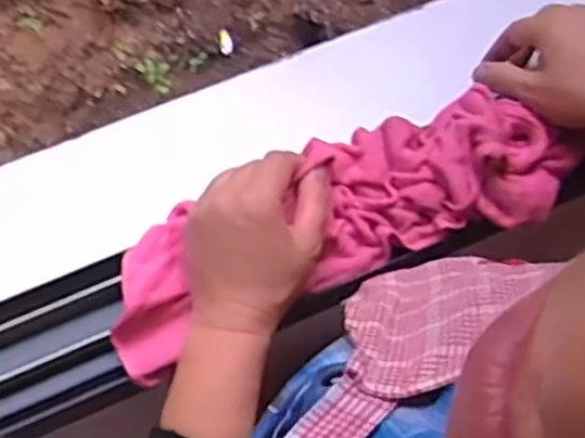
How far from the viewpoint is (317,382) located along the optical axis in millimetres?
365

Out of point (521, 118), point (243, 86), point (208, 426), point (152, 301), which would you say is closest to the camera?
point (208, 426)

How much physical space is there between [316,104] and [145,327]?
28.8 cm

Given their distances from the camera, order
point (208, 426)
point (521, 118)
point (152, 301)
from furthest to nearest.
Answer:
point (521, 118)
point (152, 301)
point (208, 426)

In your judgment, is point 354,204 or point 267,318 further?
point 354,204

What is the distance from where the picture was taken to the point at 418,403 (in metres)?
0.329

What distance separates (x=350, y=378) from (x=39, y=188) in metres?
0.400

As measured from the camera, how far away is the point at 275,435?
0.337 metres

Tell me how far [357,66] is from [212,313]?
30.6 centimetres

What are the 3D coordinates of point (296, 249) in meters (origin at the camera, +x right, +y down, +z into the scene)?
(0.003, 0.020, 0.502)

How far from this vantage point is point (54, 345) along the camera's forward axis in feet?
1.728

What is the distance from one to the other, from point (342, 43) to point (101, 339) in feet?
1.046

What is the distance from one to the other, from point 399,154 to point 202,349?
20.1cm

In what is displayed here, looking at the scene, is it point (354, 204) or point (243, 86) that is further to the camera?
point (243, 86)

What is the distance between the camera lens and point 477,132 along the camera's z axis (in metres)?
0.555

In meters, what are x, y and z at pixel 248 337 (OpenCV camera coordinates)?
(-0.027, 0.073, 0.485)

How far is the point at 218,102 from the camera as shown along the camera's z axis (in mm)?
669

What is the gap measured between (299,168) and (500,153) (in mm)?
136

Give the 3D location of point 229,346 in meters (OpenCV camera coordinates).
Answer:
(-0.038, 0.078, 0.484)

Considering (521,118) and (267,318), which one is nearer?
(267,318)

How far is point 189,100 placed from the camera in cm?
64.9

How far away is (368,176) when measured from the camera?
56.8 cm

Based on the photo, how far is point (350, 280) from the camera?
553 millimetres
